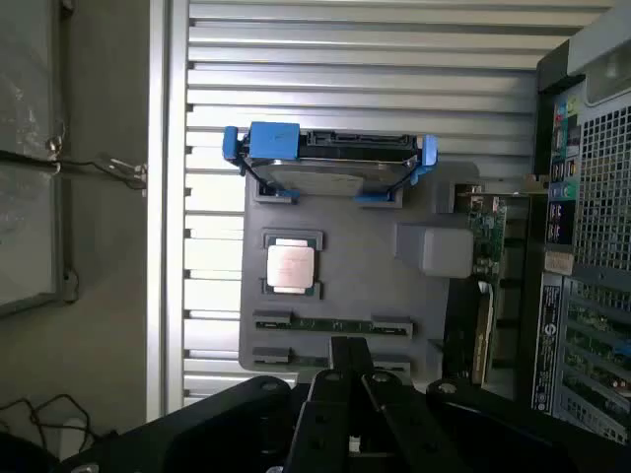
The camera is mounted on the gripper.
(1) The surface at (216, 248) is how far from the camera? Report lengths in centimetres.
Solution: Around 37.6 centimeters
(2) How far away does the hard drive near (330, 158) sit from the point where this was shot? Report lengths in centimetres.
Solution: Around 21.4 centimeters
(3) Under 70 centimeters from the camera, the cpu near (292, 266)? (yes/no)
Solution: Yes
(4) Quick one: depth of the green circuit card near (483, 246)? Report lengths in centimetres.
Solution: Around 30.4 centimeters
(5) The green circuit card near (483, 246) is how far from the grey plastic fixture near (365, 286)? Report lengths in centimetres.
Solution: Around 11.1 centimeters
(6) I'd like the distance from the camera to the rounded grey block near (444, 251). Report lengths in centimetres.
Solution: Around 22.6 centimeters
